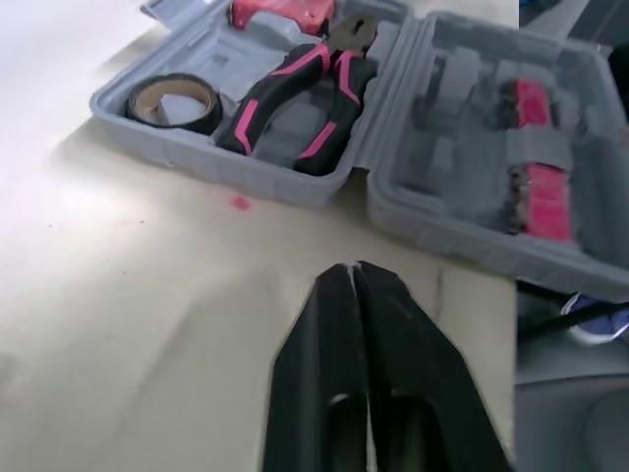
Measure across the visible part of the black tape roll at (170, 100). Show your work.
Real size: about 4.6 cm
Edges: (128, 94), (221, 108)
Apparent size = sqrt((221 - 128)^2 + (108 - 94)^2) = 94 px
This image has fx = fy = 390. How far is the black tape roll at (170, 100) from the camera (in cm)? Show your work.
Depth = focal length * real size / apparent size = 390 * 4.6 / 94 = 19.1 cm
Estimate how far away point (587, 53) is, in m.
0.253
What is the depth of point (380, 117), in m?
0.187
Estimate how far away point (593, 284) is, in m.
0.144
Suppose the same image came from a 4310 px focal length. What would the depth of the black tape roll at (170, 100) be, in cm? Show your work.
Depth = focal length * real size / apparent size = 4310 * 4.6 / 94 = 210.9 cm
